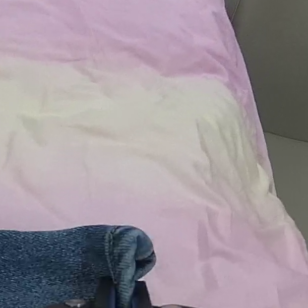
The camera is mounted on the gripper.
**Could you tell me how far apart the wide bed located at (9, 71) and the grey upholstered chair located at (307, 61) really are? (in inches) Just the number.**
26.2

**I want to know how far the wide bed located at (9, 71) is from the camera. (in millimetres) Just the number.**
385

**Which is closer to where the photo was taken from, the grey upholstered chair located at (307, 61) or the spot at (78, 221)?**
spot at (78, 221)

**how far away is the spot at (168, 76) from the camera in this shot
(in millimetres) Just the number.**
473

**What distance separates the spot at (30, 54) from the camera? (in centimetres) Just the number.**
41.5

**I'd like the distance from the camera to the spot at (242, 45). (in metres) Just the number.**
0.752

